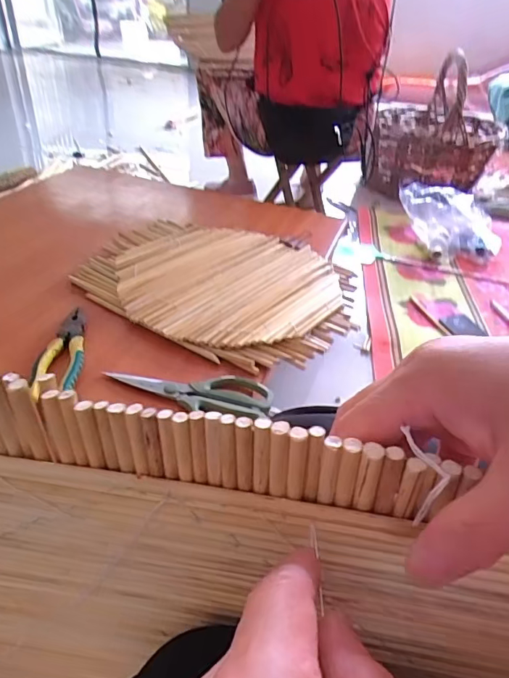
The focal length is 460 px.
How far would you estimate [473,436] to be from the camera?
0.162 metres

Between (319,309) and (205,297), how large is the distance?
168 millimetres

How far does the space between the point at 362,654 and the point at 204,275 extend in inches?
24.68

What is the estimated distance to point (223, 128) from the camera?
137.4 centimetres

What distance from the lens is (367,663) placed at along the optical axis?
0.449 feet

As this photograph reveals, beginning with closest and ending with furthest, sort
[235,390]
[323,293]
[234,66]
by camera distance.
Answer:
[235,390], [323,293], [234,66]

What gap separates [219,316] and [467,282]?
2.920 ft

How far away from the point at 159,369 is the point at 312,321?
22.6cm

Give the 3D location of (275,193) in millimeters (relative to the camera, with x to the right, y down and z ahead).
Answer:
(67, -456, 1455)

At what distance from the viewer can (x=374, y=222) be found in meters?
1.473

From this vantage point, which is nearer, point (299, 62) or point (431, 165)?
point (299, 62)

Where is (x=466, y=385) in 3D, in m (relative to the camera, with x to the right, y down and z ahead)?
(0.075, 0.017, 0.165)

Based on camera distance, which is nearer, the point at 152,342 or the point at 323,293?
the point at 152,342

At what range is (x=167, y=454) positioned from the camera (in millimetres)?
193

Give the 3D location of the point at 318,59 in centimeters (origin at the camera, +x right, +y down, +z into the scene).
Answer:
(14.3, -62.3, 103.4)

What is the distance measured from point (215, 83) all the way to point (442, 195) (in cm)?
69.9

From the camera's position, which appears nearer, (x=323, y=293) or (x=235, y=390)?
(x=235, y=390)

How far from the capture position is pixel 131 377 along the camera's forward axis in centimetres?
56.1

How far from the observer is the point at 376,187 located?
1.668m

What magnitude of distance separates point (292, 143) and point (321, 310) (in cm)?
66.2

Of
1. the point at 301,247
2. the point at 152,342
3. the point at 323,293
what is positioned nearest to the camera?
the point at 152,342

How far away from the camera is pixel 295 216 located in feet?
3.189

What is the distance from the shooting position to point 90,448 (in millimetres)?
201
